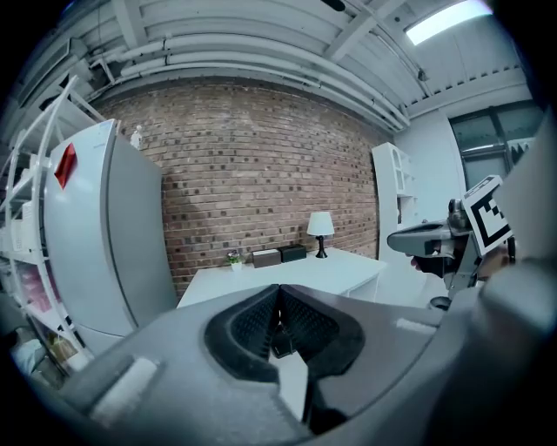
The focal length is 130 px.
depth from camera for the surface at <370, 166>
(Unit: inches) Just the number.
58.9
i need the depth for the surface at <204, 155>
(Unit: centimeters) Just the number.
87.0
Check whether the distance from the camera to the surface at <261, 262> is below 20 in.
no
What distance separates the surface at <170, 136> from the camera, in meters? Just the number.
0.762
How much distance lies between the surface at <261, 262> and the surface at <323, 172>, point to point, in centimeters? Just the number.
100.9
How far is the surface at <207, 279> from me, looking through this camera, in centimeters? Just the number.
73.6
